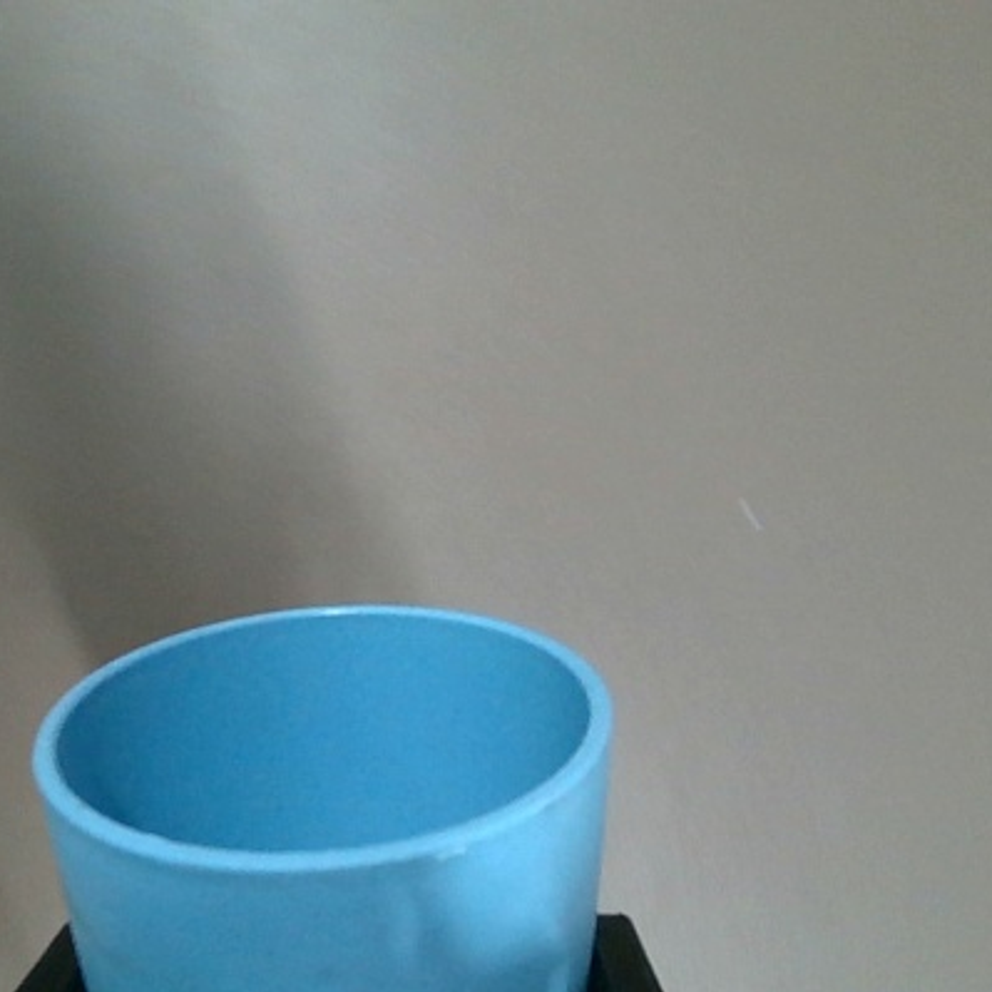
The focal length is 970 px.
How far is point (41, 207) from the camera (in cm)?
26.4
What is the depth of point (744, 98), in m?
0.276
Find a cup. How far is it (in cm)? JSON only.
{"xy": [326, 814], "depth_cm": 18.4}
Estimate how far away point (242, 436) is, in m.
0.272
